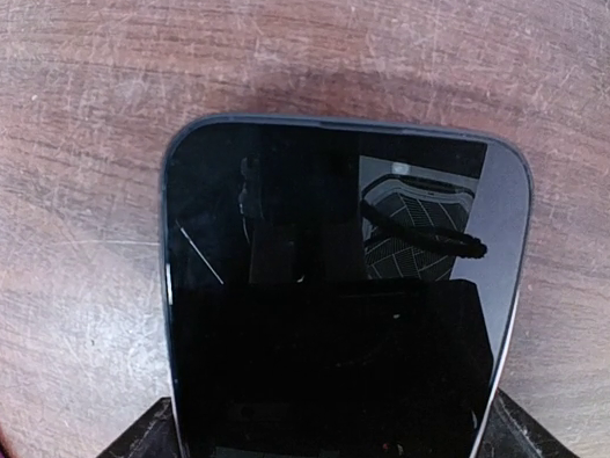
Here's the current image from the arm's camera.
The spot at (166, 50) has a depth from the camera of 8.4 cm.
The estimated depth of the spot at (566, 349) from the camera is 9.2 cm.
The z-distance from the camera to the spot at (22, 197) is 9.1 cm.
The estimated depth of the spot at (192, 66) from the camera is 8.4 cm.
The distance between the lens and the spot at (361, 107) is 8.5 cm.
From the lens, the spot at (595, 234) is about 8.7 cm away.
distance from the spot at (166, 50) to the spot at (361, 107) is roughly 4.9 cm
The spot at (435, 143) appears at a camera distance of 7.9 cm.
